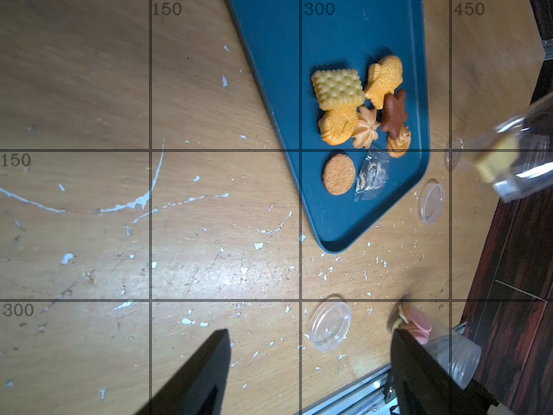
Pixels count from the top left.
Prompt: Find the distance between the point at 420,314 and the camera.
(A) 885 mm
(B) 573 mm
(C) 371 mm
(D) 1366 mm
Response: C

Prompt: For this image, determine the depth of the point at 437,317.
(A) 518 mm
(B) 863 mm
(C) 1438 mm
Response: A

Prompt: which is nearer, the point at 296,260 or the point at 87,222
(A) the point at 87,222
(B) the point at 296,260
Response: A

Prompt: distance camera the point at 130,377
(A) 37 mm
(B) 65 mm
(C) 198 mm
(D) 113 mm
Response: C

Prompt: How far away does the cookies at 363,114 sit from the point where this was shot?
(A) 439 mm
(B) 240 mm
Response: B

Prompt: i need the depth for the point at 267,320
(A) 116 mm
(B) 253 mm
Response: B

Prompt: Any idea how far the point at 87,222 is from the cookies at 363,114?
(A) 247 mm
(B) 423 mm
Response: A

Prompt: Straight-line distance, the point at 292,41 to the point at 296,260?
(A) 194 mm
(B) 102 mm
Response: A

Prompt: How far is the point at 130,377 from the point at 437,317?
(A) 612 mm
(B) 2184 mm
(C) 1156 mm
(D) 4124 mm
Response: A

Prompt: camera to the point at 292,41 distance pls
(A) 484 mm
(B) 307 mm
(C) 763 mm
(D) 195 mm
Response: D

